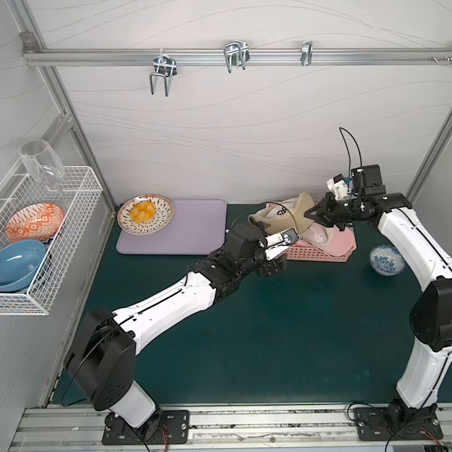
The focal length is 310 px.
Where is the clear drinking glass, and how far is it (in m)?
(49, 168), 0.699 m
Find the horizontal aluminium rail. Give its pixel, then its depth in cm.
(54, 54), 81.4 cm
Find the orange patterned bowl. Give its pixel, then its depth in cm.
(40, 221), 72.9 cm
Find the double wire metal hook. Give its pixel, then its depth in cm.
(164, 65), 79.4 cm
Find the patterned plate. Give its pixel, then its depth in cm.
(140, 215), 114.9 cm
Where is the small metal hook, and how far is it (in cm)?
(306, 59), 79.3 cm
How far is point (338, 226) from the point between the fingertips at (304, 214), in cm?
10.6
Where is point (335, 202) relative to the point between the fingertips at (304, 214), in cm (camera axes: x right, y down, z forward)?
6.1, -2.4, -9.3
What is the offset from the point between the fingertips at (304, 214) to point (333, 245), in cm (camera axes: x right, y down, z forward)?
11.9, 9.1, 13.0
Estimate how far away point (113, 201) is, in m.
1.229
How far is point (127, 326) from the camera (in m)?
0.461
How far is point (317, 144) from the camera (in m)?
1.085
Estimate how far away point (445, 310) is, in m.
0.499
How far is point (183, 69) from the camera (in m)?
0.871
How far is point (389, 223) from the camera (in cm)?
61.5
